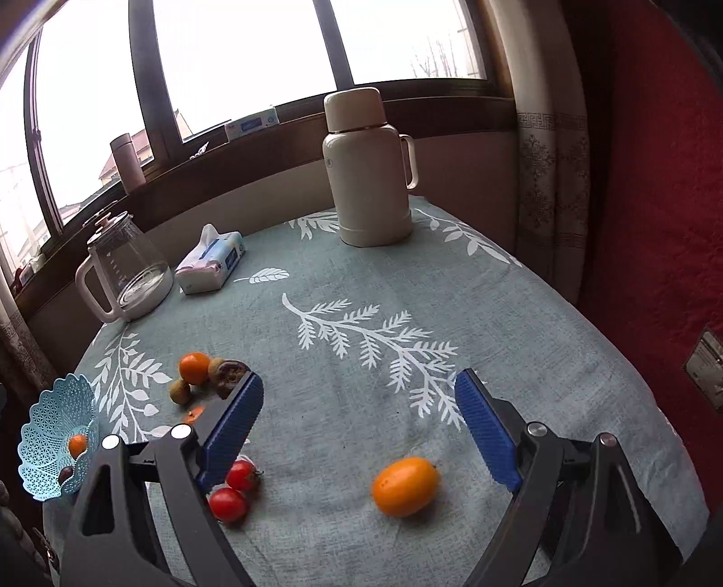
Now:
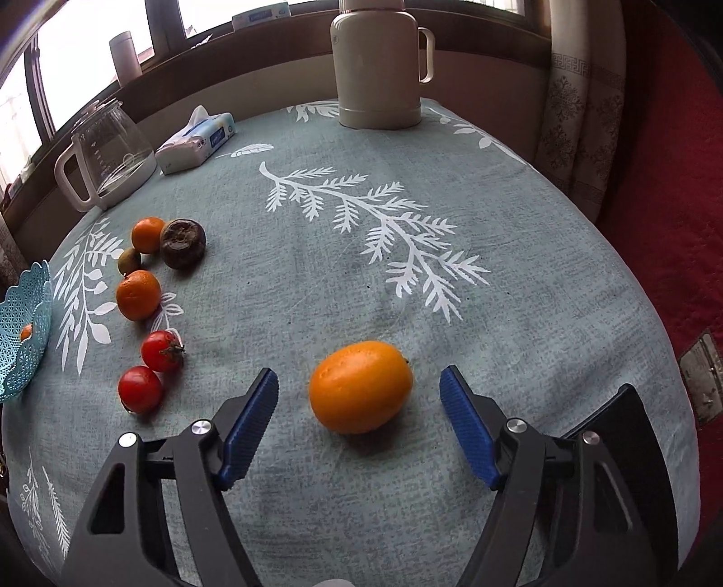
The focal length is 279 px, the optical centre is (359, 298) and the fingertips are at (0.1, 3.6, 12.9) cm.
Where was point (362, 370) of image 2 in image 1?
[407, 477]
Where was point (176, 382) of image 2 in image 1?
[257, 497]
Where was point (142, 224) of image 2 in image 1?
[188, 360]
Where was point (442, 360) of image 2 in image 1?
[457, 457]
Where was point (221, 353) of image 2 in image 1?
[293, 473]
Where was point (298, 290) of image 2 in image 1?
[345, 420]
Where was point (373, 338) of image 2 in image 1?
[408, 451]
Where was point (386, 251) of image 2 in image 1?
[406, 381]
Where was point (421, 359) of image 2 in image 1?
[443, 459]
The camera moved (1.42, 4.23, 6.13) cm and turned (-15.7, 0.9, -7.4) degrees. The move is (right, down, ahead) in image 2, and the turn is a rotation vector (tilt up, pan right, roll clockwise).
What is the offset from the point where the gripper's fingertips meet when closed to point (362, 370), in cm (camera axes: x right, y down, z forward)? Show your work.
Match in image 1: (407, 477)
Lens distortion: too large to triangulate
Depth by eye ≈ 10.4 cm
Right of the camera = (x − centre x) × depth ÷ focal length = (362 − 359) × 10.4 ÷ 279 = 0.1 cm
Down from the camera = (y − centre y) × depth ÷ focal length = (370 − 298) × 10.4 ÷ 279 = 2.7 cm
From the fingertips = (right, down, depth) − fingertips = (0.1, 2.7, 10.4) − (0.1, 3.6, 12.9) = (0.0, -0.9, -2.5) cm
Between the fingers? maybe
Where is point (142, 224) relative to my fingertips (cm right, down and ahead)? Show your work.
Match in image 1: (188, 360)
Lens distortion: too large to triangulate
Depth by eye ≈ 19.9 cm
Right of the camera ≈ -20.6 cm
Down from the camera ≈ -7.0 cm
From the fingertips = (right, down, depth) − fingertips = (-20.6, -7.0, 19.9) − (0.1, 3.6, 12.9) = (-20.7, -10.6, 7.0) cm
Between the fingers? no
